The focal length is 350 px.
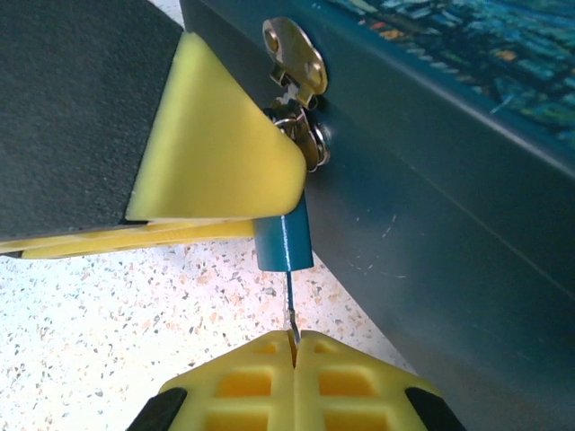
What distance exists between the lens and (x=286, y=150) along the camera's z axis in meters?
0.076

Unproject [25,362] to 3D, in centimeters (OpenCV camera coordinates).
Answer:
(-13.8, 7.5, 18.3)

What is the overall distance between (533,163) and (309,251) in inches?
2.05

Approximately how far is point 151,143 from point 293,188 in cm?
3.3

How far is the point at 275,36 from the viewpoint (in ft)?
0.236

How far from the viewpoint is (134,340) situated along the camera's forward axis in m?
0.171

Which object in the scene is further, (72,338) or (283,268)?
(72,338)

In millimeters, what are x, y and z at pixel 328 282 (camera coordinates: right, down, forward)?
(18, 28, 157)

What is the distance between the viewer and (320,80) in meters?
0.068

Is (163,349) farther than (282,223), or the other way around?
(163,349)

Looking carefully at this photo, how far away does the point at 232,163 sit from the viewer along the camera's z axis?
6.6 centimetres

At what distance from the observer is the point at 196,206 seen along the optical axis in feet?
0.201

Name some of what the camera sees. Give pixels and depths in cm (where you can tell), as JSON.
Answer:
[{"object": "padlock", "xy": [283, 237], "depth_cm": 8.3}, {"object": "key", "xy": [290, 306]}]

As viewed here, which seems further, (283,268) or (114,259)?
(114,259)

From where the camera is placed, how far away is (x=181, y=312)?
6.71 inches

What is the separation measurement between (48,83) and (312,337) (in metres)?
0.072

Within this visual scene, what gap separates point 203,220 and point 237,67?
0.071 meters

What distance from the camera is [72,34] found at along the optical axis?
0.174 ft
